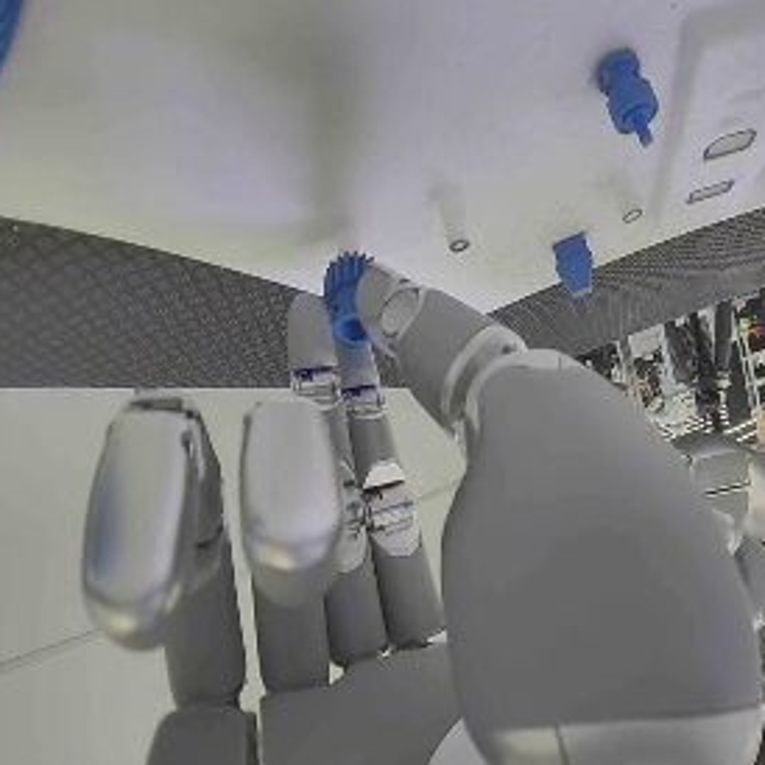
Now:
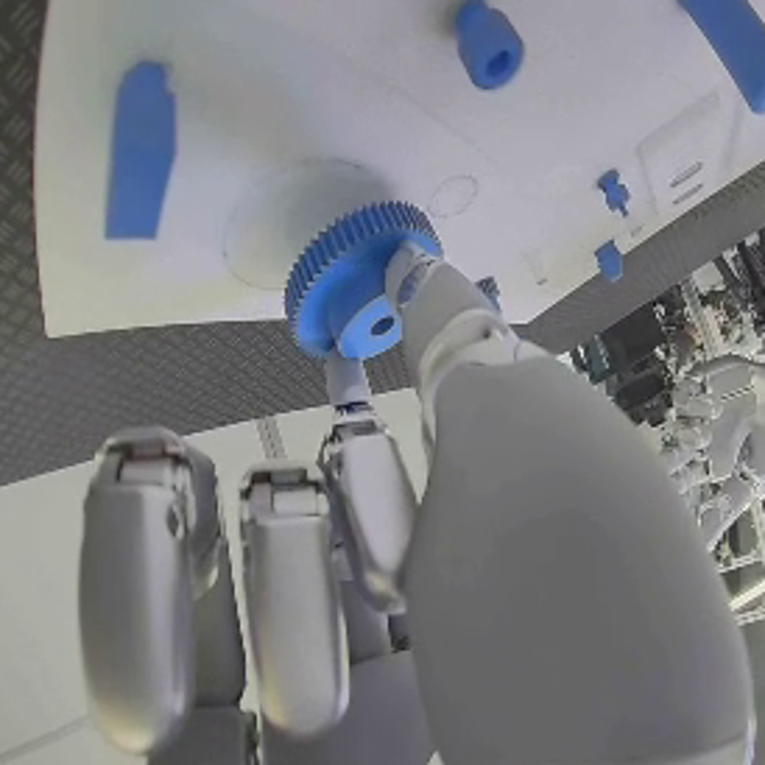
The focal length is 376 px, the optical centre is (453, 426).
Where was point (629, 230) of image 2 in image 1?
[611, 224]
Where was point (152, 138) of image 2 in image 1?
moved
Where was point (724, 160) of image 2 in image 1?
out of view
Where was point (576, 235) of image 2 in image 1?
[533, 193]
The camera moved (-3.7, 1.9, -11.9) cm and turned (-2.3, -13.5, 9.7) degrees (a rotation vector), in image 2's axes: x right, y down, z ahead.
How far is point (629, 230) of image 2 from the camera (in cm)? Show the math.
Match in image 1: (611, 224)
Lens distortion: too large to triangulate
Estimated depth ~ 27.3 cm
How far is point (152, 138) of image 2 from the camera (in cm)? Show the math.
Match in image 1: it moved, so can't triangulate
Estimated depth ~ 4.8 cm
